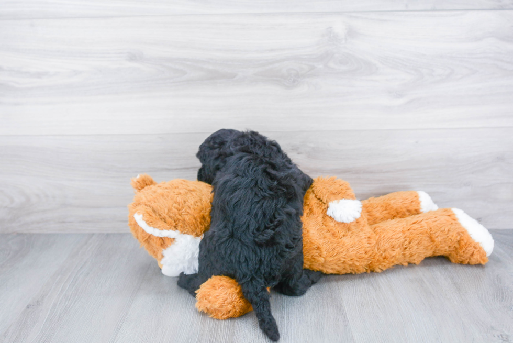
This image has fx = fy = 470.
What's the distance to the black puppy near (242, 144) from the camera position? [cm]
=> 90.4
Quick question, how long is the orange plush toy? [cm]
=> 72.2
